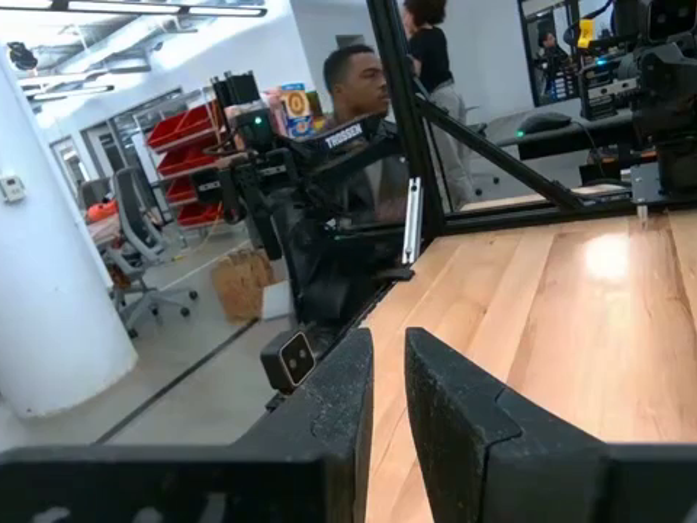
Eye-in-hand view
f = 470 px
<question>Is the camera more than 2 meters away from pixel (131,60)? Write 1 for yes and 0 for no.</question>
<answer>1</answer>
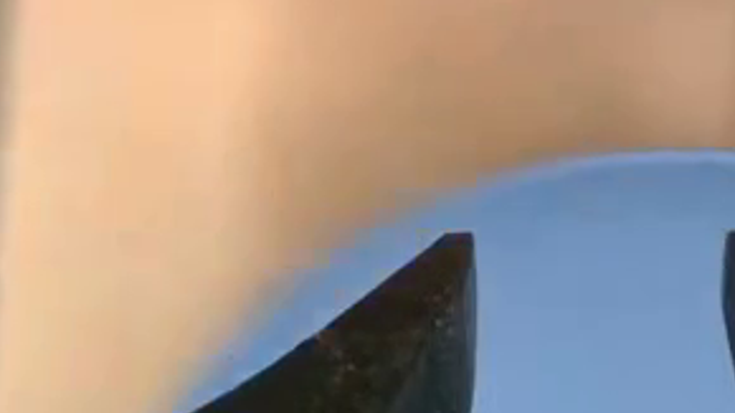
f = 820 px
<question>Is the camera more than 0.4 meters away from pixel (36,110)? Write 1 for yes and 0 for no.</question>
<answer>0</answer>
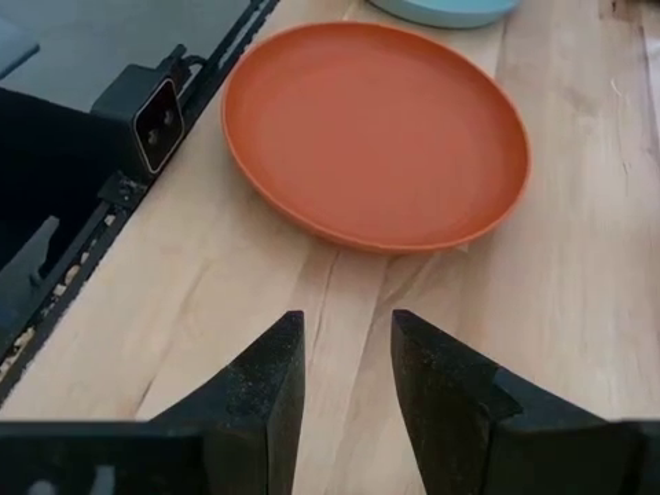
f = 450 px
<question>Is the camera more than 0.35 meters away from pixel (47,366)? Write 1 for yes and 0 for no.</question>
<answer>0</answer>
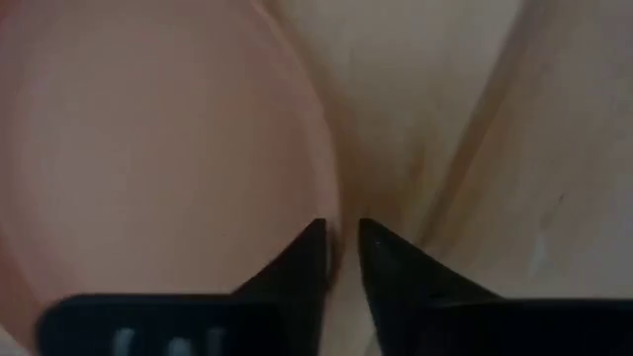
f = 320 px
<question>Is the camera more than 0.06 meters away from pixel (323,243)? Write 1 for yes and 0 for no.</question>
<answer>1</answer>
